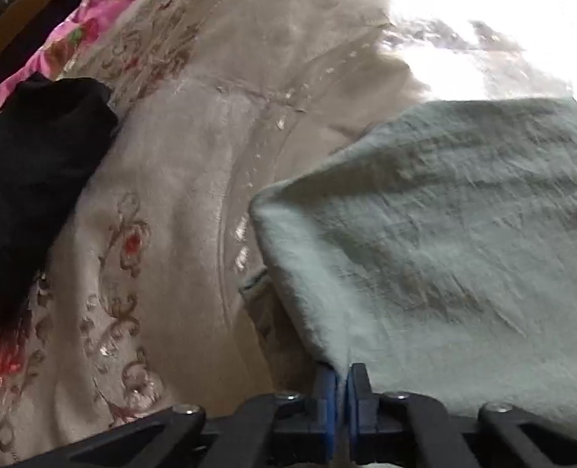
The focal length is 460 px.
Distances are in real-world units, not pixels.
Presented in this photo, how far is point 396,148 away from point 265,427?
0.383 ft

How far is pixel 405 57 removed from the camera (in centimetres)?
29.5

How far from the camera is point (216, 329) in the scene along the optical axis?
26.2cm

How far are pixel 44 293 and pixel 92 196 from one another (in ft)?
0.31

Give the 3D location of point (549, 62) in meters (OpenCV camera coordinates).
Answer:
(0.169, -0.117, 0.258)

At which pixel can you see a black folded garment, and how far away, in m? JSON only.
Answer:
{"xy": [18, 193], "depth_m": 0.373}

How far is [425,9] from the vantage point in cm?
31.2

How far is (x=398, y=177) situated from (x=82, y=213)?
30.1 cm

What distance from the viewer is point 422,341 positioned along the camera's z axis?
5.35 inches

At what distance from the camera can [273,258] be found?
0.16 metres

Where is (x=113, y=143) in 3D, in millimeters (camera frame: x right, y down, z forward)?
(-162, -84, 401)

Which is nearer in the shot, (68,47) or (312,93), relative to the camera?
(312,93)

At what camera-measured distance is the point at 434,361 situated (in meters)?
0.13

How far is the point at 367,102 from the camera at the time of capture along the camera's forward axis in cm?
28.9

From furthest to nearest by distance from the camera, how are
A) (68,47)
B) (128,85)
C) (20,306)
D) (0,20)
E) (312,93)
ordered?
(0,20)
(68,47)
(128,85)
(20,306)
(312,93)

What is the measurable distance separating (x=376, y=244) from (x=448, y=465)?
0.10 meters

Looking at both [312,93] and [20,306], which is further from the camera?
[20,306]

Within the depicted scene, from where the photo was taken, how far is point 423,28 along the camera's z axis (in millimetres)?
303
